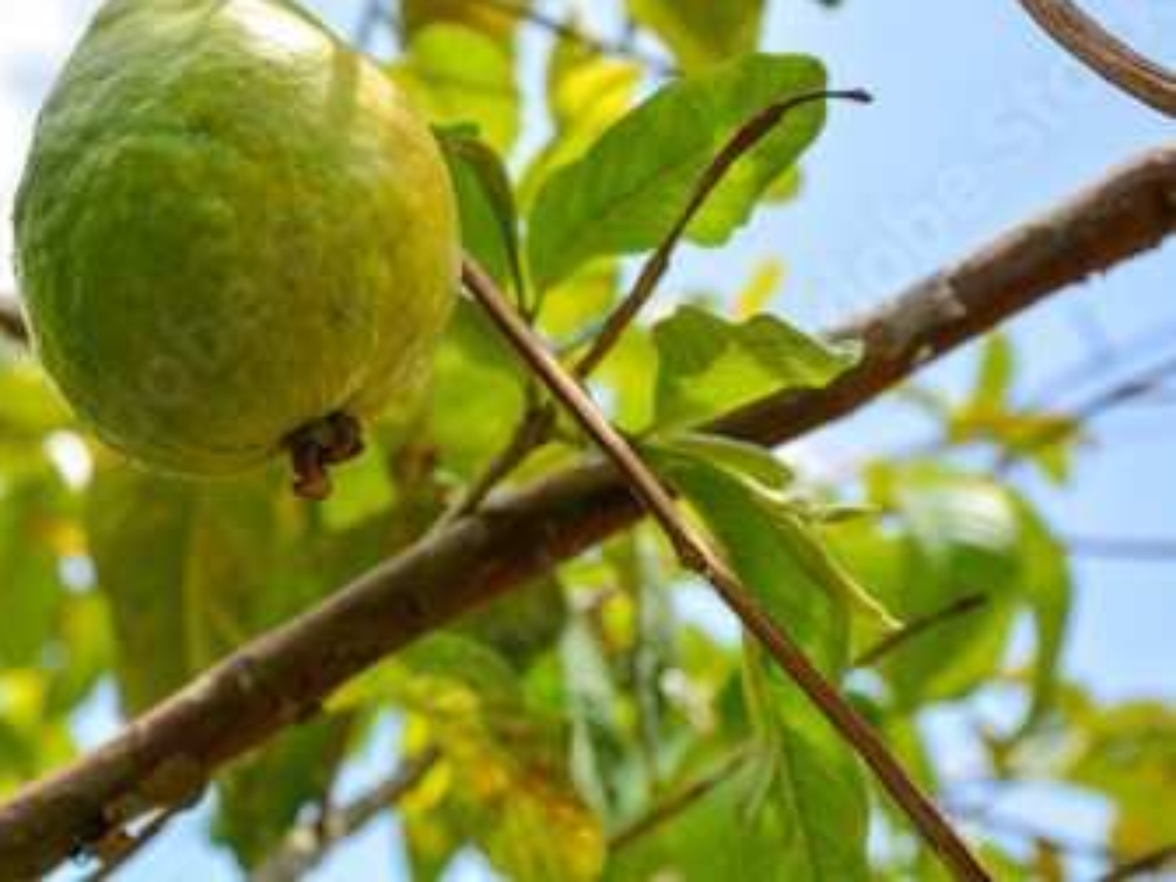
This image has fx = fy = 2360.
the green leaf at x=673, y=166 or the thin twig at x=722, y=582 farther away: the green leaf
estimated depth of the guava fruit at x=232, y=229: 34.1cm
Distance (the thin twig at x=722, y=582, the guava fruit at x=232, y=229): 8.6cm
